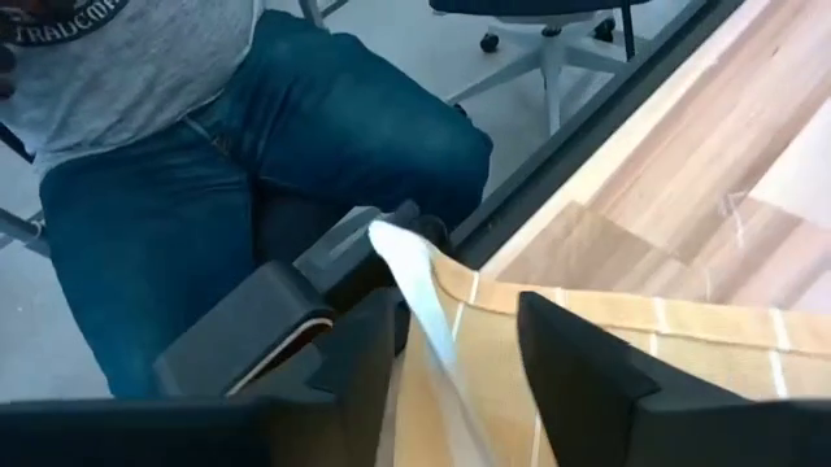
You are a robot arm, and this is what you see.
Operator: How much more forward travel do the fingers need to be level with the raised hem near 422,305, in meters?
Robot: 0.01
